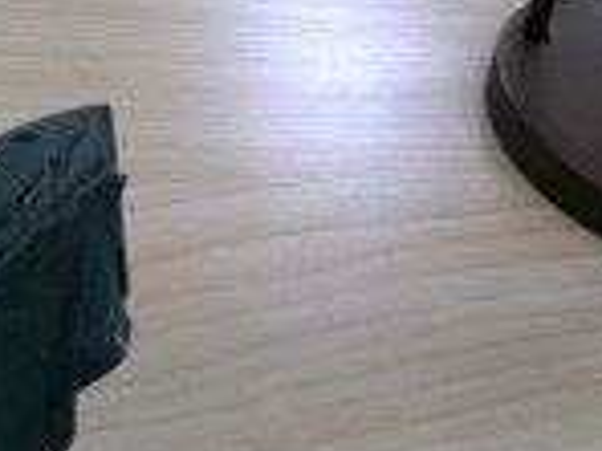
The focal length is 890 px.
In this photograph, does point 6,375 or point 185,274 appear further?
point 185,274

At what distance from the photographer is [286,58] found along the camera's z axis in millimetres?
222

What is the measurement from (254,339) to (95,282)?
6.9 centimetres

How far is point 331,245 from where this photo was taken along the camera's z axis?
0.580ft

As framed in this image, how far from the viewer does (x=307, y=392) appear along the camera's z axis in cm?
15.2

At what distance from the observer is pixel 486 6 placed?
10.14 inches

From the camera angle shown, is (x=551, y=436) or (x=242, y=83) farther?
(x=242, y=83)

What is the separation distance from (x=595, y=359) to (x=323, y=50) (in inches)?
4.19

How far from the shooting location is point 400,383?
15.6 centimetres

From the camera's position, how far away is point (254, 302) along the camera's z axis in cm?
16.4

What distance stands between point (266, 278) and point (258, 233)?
0.45 inches

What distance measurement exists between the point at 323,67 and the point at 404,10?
4.2cm

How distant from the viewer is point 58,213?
0.275 ft

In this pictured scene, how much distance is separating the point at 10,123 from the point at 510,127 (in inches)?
4.36

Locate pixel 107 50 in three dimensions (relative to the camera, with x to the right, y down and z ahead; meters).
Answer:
(-0.046, -0.042, 0.214)

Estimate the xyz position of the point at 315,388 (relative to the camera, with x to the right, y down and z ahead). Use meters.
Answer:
(0.003, 0.027, 0.153)

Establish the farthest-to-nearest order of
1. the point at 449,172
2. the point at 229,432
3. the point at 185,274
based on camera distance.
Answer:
the point at 449,172, the point at 185,274, the point at 229,432

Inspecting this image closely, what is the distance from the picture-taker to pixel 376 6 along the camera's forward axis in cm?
24.8

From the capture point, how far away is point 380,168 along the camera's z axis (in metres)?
0.196

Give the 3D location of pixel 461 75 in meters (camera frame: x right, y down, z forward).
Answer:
(0.043, -0.040, 0.227)

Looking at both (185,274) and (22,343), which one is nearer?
(22,343)

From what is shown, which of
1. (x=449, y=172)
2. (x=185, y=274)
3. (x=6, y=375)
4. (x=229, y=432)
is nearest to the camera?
(x=6, y=375)

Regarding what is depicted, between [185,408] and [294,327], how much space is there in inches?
0.99
